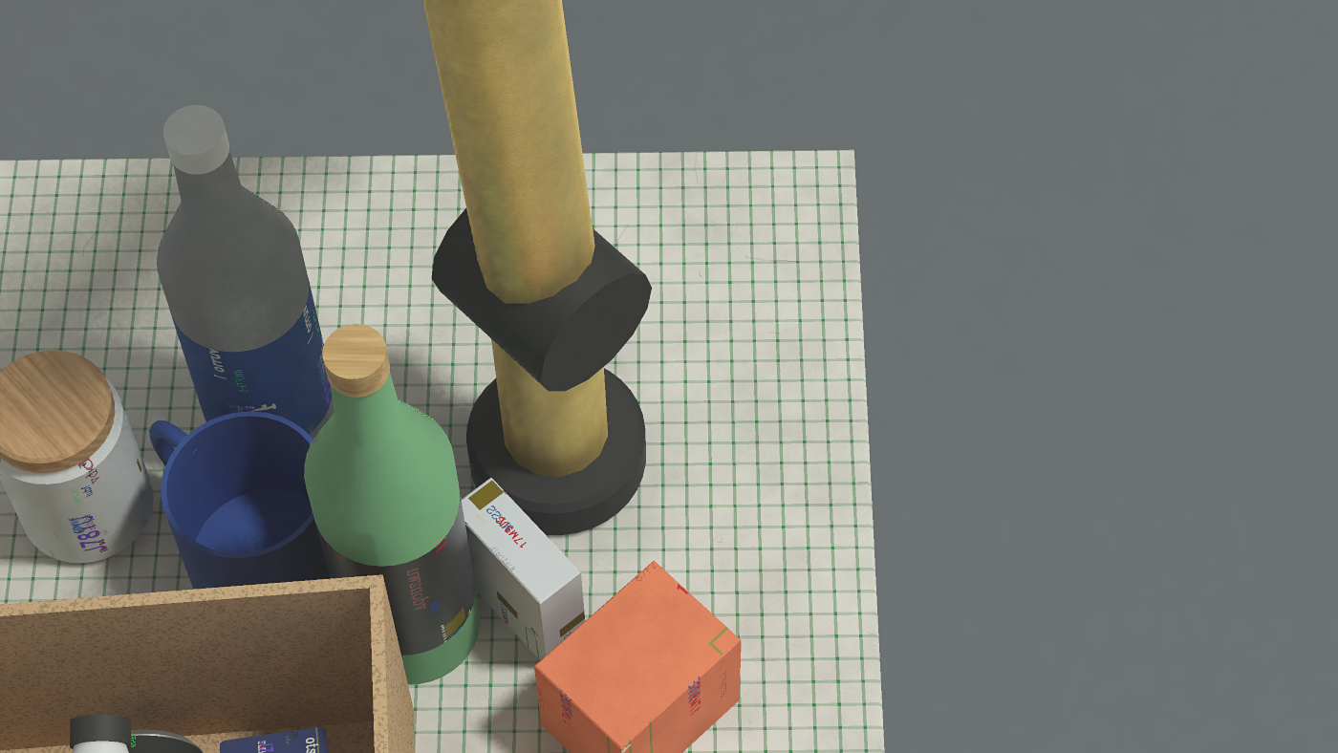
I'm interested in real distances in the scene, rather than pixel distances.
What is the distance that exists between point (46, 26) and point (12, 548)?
1.435m

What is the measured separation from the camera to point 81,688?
144.5cm

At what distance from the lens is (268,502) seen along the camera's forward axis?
5.187ft

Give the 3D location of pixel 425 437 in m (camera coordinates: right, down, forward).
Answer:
(-0.121, 0.030, 1.362)

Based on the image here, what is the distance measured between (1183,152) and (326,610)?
5.306ft

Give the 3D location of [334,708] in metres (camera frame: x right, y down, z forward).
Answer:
(-0.182, 0.181, 1.494)

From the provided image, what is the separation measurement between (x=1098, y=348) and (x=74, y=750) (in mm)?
1522

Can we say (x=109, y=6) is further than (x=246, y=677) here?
Yes

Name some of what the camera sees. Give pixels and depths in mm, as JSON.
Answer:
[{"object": "jar", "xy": [71, 458], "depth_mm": 1467}, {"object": "mug", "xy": [240, 500], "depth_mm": 1582}]

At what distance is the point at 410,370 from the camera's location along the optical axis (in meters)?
1.629

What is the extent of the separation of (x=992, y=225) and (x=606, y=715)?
4.653ft

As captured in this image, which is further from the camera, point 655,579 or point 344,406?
point 655,579

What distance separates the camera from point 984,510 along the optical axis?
102.40 inches

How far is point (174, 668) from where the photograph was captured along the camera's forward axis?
56.42 inches

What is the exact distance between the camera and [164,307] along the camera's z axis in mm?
1652

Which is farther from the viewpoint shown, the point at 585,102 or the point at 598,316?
the point at 585,102

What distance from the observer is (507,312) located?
1.397 meters

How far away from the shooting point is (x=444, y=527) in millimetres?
1398
